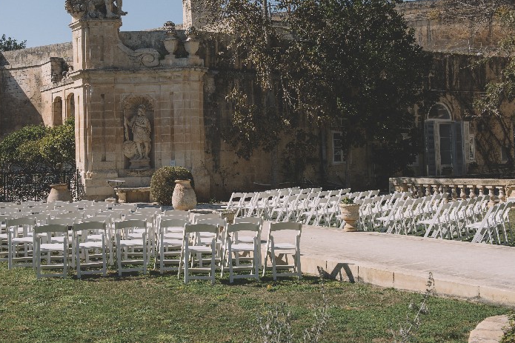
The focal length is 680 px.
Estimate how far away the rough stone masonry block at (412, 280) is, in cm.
727.0
